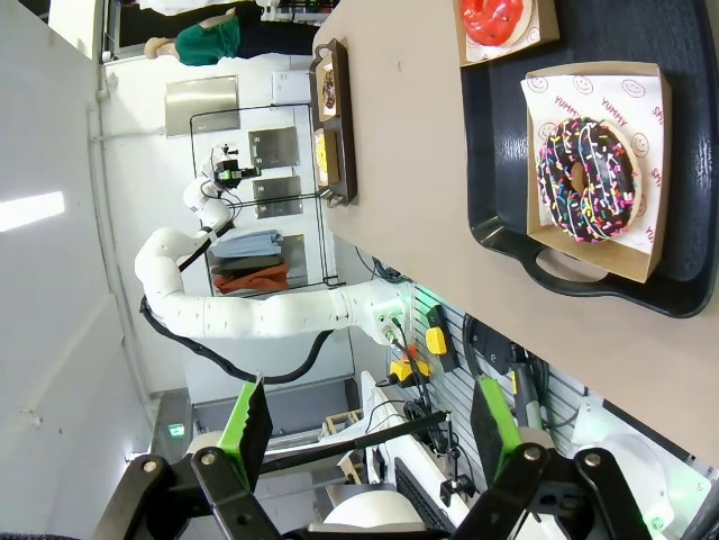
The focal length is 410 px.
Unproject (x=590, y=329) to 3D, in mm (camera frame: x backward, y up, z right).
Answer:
(-328, -44, 207)

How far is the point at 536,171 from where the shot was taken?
322 mm

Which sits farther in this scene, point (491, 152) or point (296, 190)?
point (296, 190)

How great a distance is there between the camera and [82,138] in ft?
10.55

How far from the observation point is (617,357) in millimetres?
298

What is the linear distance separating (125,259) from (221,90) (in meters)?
2.13

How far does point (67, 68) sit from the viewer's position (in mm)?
2685

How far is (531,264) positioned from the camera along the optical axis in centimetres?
35.5

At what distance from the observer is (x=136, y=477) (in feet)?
0.29

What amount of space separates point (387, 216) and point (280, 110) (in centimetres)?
387.8

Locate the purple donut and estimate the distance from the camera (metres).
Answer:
[591, 180], 0.248 metres

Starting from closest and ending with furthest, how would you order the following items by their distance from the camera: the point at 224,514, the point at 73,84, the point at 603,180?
the point at 224,514, the point at 603,180, the point at 73,84

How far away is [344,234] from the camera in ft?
3.42

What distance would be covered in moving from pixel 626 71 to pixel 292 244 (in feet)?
14.32

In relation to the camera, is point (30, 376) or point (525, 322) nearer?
point (525, 322)

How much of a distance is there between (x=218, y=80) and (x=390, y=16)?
4.04 m

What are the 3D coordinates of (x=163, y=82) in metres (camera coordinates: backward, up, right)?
(-3.713, 2.153, -2.154)

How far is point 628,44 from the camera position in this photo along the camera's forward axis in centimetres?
21.9
